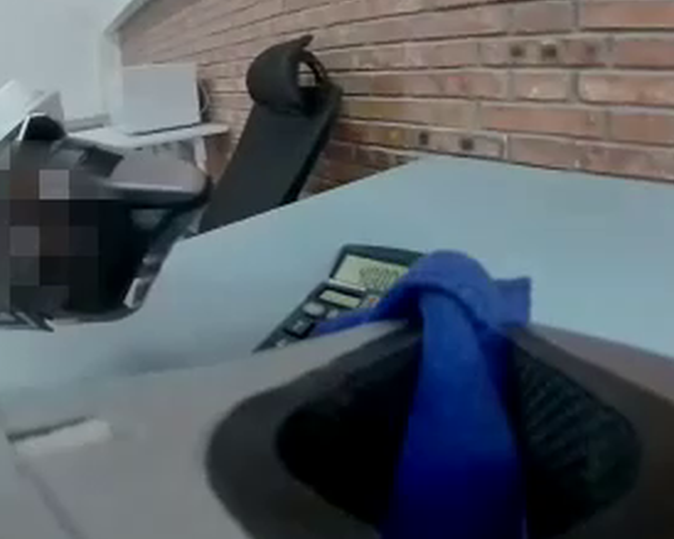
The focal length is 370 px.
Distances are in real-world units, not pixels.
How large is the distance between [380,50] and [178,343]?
68.7 cm

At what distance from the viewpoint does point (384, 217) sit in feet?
1.541

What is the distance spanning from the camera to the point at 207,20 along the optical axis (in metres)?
1.329

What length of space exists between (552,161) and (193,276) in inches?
21.29

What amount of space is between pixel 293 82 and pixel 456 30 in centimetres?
34.3

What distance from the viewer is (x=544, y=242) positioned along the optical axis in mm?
355

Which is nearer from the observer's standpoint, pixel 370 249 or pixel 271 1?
pixel 370 249

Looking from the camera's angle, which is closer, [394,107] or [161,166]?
[161,166]

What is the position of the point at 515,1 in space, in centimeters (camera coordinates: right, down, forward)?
(27.0, -42.9, 44.8)

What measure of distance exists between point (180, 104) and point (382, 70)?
101.7 cm

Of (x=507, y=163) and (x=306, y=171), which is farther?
(x=306, y=171)

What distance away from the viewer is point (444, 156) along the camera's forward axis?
2.287ft

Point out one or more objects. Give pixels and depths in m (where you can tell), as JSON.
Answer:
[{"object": "calculator", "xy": [335, 291], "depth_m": 0.280}, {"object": "cloth", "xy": [444, 498]}]

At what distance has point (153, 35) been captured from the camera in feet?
6.396

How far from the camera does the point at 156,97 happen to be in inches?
53.95

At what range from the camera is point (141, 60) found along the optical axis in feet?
7.475

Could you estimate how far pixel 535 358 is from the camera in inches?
3.44

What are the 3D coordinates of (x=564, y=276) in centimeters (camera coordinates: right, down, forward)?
(19.9, 1.8, 30.1)
